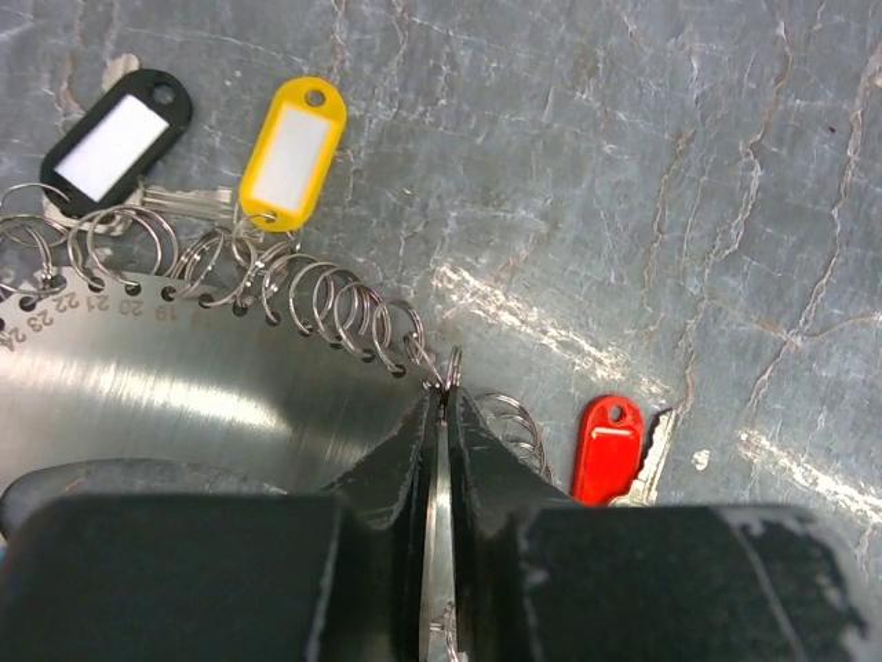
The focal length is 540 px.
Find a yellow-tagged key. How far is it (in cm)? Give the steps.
Pixel: (301, 131)
Opposite edges: (264, 230), (321, 80)
Size in pixels = sqrt((321 - 264)**2 + (230 - 80)**2) = 160 px
Physical size ~ 4.8 cm
Depth = focal length * physical size / size in pixels = 540 * 4.8 / 160 = 16.2 cm
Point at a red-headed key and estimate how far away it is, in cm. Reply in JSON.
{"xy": [611, 433], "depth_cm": 17.9}
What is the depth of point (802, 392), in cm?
19.6
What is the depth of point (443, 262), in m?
0.172
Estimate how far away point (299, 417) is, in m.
0.164
